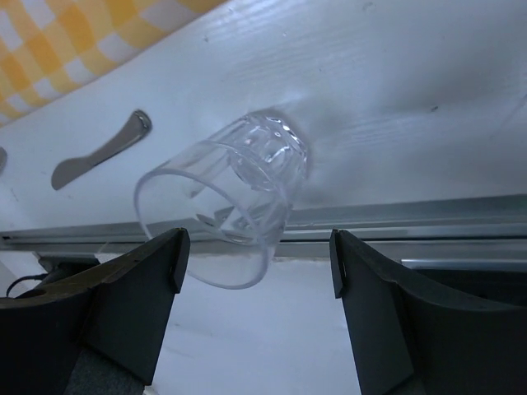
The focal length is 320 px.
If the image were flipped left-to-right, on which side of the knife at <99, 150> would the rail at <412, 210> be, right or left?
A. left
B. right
A

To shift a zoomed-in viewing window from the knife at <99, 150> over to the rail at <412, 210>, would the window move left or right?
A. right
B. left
A

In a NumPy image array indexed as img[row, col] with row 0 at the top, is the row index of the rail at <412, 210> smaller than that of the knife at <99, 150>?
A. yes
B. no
B

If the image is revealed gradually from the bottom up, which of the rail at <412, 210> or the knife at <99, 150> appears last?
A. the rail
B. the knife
B

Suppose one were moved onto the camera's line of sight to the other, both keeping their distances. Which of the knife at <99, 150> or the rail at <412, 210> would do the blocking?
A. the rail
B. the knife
A

